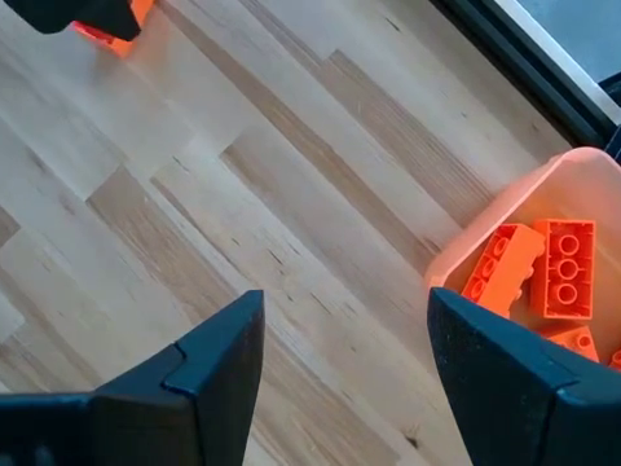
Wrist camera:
Straight-line distance, the point at (620, 52) to the pinkish tray near (613, 194): 1.274 metres.
The estimated depth of the point at (293, 444) from the camera is 0.301 metres.
Between the point at (382, 114) and the point at (233, 360), the distance is 0.257 metres.
The actual distance between the point at (523, 246) and the point at (293, 444) is close to 0.209 metres.
